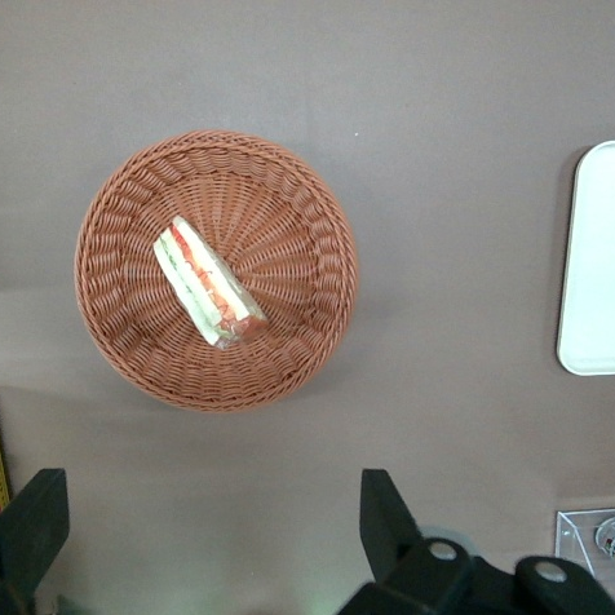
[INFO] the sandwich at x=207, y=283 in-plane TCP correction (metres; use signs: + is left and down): 0.03, -0.03
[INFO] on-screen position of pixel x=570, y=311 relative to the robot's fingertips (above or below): above
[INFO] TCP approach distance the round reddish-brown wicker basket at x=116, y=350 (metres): 0.38
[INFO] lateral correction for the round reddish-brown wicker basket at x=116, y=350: left
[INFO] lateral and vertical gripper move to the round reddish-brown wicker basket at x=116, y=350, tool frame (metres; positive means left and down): 0.14, 0.05
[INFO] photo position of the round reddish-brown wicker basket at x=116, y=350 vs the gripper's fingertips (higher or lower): higher
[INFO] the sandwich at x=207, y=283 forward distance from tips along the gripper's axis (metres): 0.32
